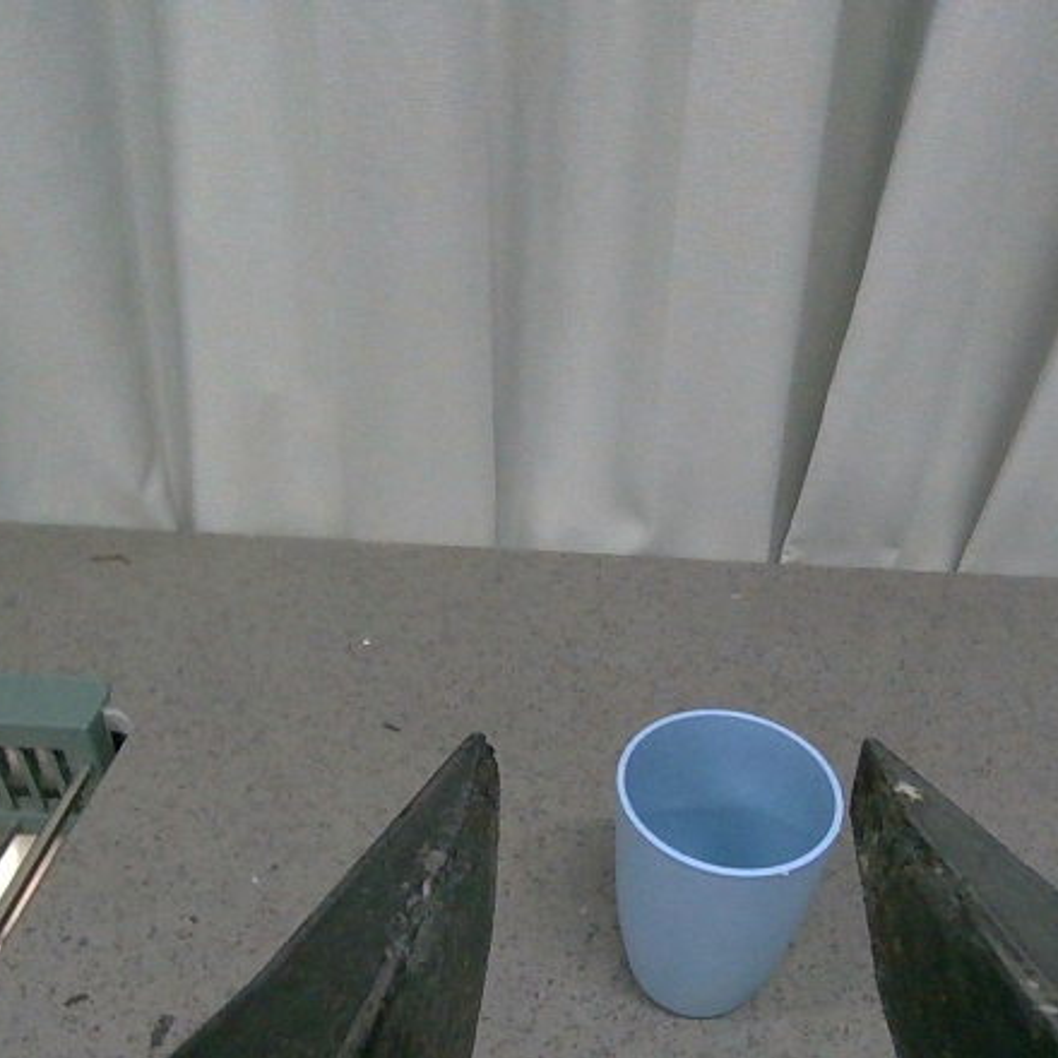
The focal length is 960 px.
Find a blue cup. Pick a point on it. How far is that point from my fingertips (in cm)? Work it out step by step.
Where the fingertips would meet: at (673, 766), depth: about 10.2 cm
Blue cup: at (722, 890), depth: about 30.9 cm
Forward = object depth - fingertip depth = 30.9 - 10.2 = 20.7 cm
Right of the fingertips: about 3.7 cm
Down from the fingertips: about 7.8 cm
Straight-line distance = sqrt(forward^2 + right^2 + down^2) = sqrt(20.7^2 + 3.7^2 + 7.8^2) = 22.4 cm
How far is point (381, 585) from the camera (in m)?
0.618
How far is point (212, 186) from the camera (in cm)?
54.6
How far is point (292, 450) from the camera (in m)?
0.643
